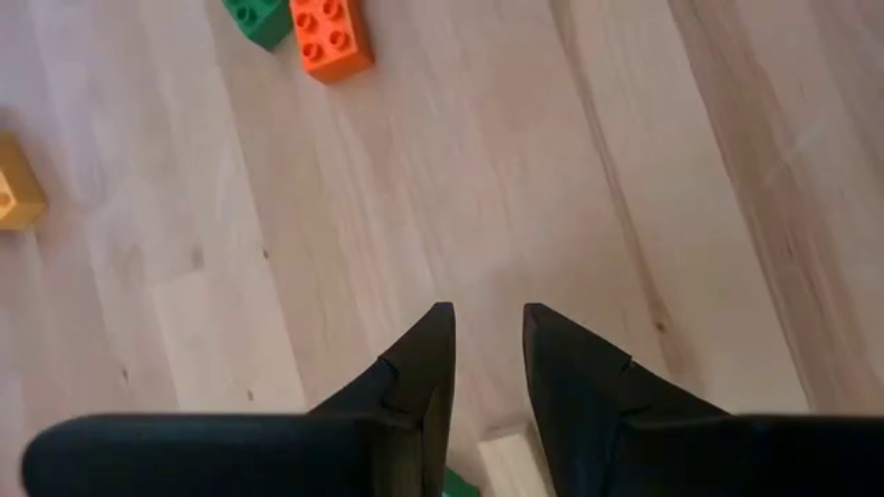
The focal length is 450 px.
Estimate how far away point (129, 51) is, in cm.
28.8
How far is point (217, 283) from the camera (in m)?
0.27
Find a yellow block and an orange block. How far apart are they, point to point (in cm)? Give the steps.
Yellow block: at (22, 199), depth ≈ 29.9 cm
Orange block: at (329, 25), depth ≈ 22.3 cm
Offset across the image ≈ 24.0 cm
Depth offset = 29.9 - 22.3 = 7.6 cm
Distance = sqrt(offset across the image^2 + depth offset^2) = sqrt(24.0^2 + 7.6^2) = 25.2 cm
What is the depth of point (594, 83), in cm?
20.5
